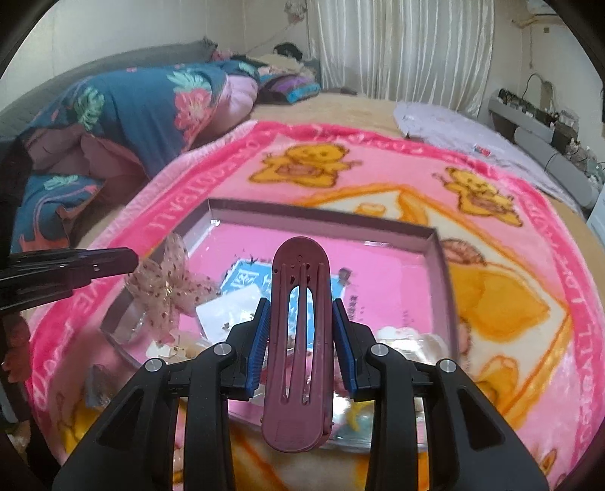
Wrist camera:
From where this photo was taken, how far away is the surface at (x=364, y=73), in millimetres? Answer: The depth is 1893 mm.
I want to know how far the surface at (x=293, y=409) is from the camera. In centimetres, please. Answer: That's 7.6 cm.
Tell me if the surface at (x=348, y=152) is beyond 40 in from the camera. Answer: No
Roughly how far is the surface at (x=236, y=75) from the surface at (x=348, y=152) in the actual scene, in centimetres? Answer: My estimate is 71.0 cm.
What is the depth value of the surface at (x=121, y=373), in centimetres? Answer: It's 15.2 cm away.
